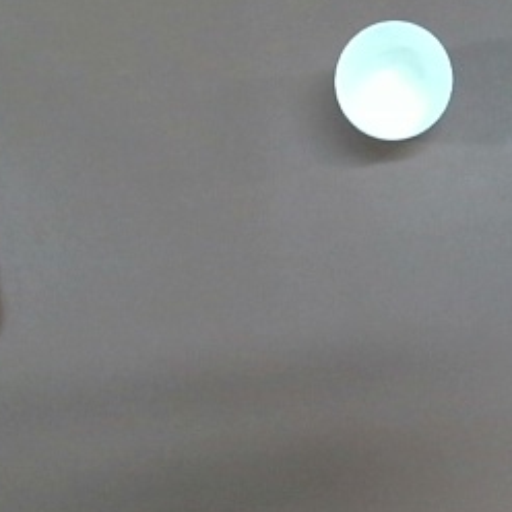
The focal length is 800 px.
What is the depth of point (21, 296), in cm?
63.6
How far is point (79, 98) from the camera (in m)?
0.619
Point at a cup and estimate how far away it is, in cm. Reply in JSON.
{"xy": [395, 69], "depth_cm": 55.1}
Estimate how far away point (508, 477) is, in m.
0.614
